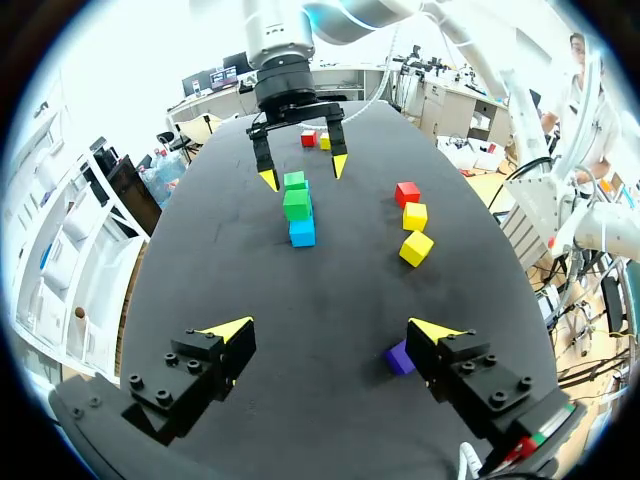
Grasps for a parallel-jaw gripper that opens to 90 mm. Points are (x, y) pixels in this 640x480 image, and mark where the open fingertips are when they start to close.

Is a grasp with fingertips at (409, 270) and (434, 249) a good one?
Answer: Yes

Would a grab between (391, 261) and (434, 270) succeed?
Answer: No

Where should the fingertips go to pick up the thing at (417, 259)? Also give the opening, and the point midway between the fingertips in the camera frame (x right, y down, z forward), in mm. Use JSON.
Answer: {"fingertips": [[392, 250], [434, 258]], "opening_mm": 59, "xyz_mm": [112, 13, 265]}

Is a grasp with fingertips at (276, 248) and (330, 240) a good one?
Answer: No

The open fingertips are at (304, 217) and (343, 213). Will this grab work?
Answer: No

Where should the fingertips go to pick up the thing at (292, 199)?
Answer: [[280, 222], [319, 216]]

